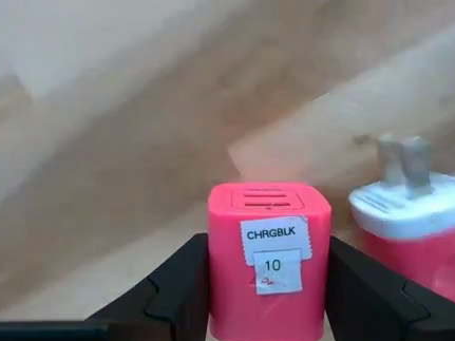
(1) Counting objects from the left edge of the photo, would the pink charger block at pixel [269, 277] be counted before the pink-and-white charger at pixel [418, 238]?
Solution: yes
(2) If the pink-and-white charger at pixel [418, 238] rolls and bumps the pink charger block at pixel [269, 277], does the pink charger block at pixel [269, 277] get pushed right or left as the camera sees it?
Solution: left
